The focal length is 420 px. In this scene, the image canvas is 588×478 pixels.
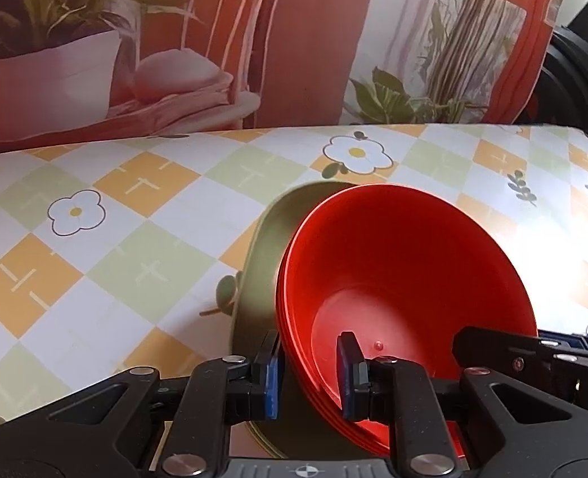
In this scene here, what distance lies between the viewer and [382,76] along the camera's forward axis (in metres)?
0.509

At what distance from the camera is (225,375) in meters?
0.097

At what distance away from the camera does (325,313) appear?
183mm

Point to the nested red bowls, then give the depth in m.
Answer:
[405, 283], 0.195 m

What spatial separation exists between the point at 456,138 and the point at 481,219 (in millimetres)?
120

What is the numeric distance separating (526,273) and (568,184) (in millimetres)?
175

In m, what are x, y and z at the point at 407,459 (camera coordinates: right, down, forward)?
(0.018, 0.036, 0.060)

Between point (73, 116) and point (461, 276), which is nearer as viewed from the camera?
point (461, 276)

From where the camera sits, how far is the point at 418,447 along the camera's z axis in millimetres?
64

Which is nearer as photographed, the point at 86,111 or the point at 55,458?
the point at 55,458

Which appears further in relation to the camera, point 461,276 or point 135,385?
point 461,276

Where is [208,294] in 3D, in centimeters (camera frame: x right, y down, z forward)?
(-4.9, 3.2, 23.7)

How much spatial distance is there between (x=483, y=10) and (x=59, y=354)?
2.018ft

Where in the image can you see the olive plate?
(262, 289)

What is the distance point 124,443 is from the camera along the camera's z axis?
6.8cm

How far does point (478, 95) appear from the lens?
2.013ft

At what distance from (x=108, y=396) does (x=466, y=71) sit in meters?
0.636

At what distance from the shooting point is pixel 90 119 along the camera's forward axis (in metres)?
0.347

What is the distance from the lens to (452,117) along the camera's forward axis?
62.3cm
